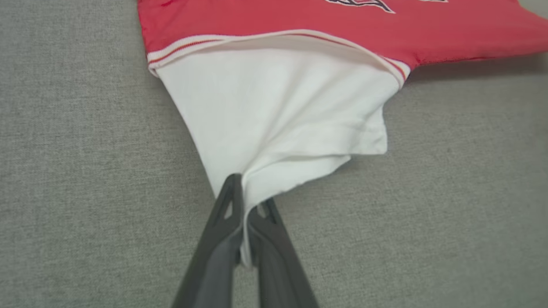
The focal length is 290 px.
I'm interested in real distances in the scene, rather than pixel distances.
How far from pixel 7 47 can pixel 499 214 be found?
34.4 centimetres

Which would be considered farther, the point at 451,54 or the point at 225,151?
the point at 451,54

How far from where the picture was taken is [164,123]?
16.0cm

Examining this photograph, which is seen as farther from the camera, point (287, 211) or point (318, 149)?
point (287, 211)

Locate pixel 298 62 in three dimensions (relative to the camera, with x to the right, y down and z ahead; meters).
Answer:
(0.013, -0.051, 0.160)

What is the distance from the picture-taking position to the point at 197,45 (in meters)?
0.164

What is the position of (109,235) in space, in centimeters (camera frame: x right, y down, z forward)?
(-8.1, 4.0, 12.8)

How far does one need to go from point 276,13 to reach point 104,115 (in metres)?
0.141

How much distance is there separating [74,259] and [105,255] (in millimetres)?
14

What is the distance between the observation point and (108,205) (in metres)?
0.133

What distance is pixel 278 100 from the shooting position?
0.144 meters

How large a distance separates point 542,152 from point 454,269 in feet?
0.477

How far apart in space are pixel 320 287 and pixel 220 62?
136 millimetres

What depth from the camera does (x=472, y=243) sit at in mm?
195

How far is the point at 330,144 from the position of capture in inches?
5.25

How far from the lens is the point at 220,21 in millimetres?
192

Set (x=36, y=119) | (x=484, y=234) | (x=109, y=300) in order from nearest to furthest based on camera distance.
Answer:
1. (x=109, y=300)
2. (x=36, y=119)
3. (x=484, y=234)

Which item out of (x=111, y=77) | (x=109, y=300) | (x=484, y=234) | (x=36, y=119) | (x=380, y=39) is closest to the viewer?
(x=109, y=300)

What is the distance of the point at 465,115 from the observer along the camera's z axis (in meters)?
0.237

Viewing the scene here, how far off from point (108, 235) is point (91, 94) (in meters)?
0.085

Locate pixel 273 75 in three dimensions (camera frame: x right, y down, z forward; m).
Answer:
(-0.001, -0.042, 0.153)

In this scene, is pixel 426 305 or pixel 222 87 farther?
pixel 426 305

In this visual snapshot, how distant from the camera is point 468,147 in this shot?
0.737 ft
